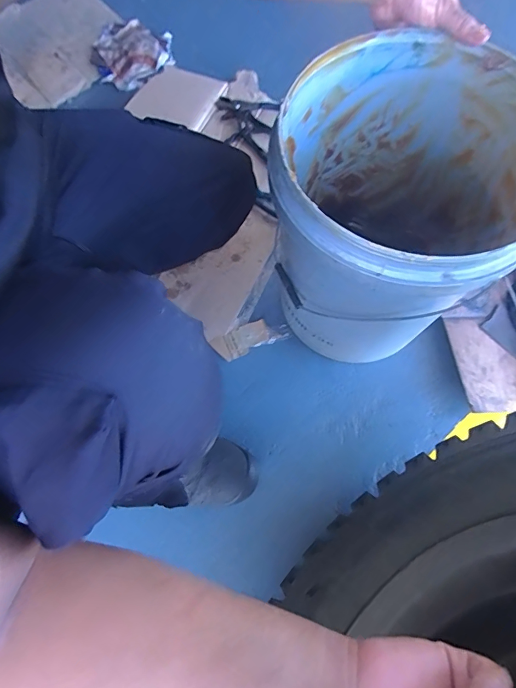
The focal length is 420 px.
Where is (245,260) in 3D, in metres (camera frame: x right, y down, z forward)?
(-0.024, -0.160, 0.799)

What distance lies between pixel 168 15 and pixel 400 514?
1.243 meters

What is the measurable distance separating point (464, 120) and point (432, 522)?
50.0 centimetres

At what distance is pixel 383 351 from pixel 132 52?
92.1 cm

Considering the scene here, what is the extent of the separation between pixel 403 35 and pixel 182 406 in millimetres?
497

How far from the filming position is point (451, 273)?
39.4 centimetres

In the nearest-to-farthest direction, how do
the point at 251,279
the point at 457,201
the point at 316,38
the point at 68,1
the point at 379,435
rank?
1. the point at 457,201
2. the point at 379,435
3. the point at 251,279
4. the point at 316,38
5. the point at 68,1

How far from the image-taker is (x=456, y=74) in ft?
1.669

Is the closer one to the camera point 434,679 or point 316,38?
point 434,679

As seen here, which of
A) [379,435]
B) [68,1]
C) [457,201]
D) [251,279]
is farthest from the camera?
[68,1]

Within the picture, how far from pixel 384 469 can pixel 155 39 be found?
3.563 feet

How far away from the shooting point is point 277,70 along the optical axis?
103.3 centimetres

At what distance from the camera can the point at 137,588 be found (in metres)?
0.288

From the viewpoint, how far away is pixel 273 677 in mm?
257

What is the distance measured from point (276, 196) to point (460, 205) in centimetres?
33.6

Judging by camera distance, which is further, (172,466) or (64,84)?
(64,84)

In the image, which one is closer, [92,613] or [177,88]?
[92,613]

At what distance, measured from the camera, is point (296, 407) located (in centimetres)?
71.9

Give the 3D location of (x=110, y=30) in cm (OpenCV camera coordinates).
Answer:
(-35.9, -76.5, 101.7)

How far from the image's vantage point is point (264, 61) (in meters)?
1.037

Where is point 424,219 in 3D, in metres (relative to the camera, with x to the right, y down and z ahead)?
(0.273, -0.204, 0.684)

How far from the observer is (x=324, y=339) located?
67.1 cm

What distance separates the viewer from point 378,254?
0.390 meters
